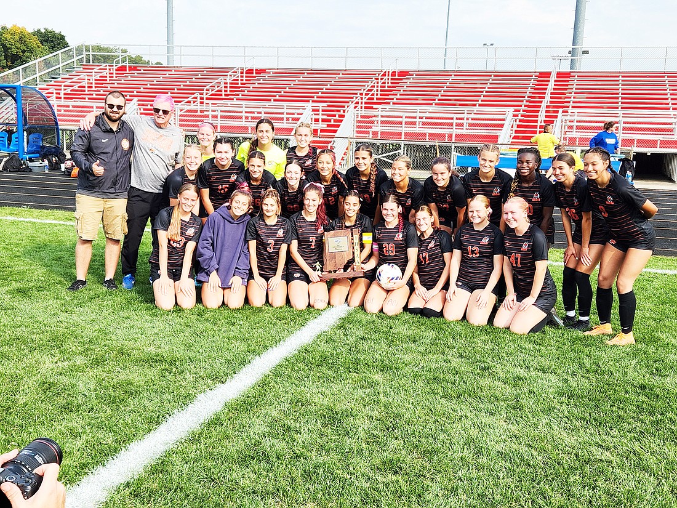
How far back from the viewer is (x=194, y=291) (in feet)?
16.2

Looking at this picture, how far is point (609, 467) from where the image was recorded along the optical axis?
8.91 ft

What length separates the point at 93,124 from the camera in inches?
203

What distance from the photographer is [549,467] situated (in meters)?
2.71

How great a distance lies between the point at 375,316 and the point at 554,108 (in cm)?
1699

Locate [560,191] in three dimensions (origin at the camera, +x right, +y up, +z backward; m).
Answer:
(1.88, 0.53, -4.70)

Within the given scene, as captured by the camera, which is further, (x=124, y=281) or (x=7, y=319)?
(x=124, y=281)

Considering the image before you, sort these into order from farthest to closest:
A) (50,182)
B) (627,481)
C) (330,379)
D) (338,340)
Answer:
(50,182) → (338,340) → (330,379) → (627,481)

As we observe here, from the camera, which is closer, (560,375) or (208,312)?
(560,375)

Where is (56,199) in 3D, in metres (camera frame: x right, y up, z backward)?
(-5.69, 1.11, -11.20)

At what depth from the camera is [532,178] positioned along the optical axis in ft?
15.6

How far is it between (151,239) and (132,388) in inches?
191

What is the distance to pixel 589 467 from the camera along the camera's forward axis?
2.72 metres

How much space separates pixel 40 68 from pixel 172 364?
23.9 m

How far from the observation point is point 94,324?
4391mm

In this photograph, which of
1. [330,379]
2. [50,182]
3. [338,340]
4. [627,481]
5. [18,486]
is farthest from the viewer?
[50,182]

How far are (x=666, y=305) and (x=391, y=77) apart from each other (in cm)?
1974

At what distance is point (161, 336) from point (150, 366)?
21.9 inches

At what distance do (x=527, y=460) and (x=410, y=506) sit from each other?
73cm

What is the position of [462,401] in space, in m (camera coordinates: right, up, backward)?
(0.75, -0.89, -3.34)

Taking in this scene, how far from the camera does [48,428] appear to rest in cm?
285

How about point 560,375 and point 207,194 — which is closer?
point 560,375

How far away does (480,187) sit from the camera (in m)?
5.09
